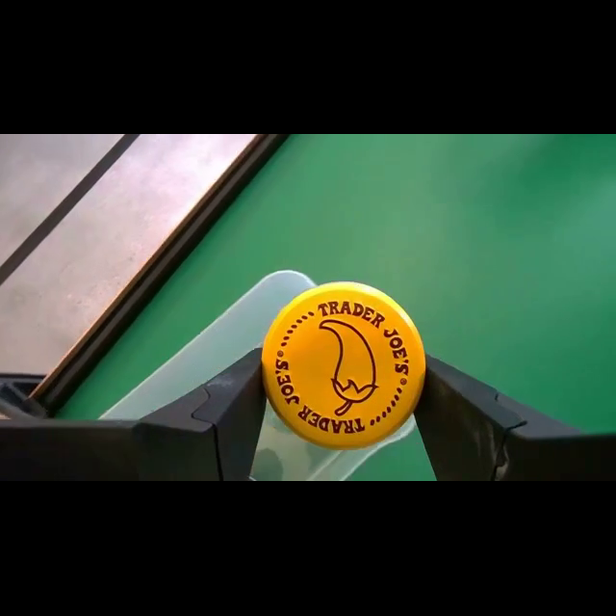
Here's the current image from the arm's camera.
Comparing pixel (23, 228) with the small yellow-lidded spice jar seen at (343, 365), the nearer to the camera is the small yellow-lidded spice jar seen at (343, 365).
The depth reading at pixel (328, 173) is 33.3 cm.
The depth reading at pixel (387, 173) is 32.7 cm.
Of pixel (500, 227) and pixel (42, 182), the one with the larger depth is pixel (42, 182).
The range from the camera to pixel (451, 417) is 7.7 cm.
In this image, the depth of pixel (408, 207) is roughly 31.5 cm.
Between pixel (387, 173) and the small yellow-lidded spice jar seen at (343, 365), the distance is 29.7 cm.
